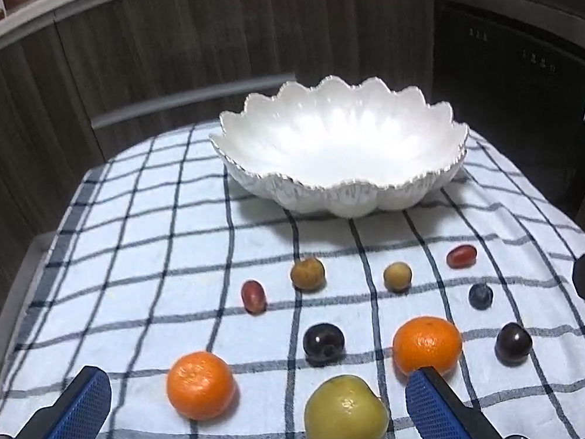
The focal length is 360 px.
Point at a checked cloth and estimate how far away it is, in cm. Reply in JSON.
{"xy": [157, 243], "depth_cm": 36.1}
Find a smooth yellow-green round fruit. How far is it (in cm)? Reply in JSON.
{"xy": [346, 416], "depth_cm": 17.0}
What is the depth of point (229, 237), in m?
0.352
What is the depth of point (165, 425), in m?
0.222
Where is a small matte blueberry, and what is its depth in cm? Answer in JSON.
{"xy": [480, 296], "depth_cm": 24.3}
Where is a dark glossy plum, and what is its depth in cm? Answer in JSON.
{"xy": [323, 343], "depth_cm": 23.2}
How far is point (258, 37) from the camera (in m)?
0.791
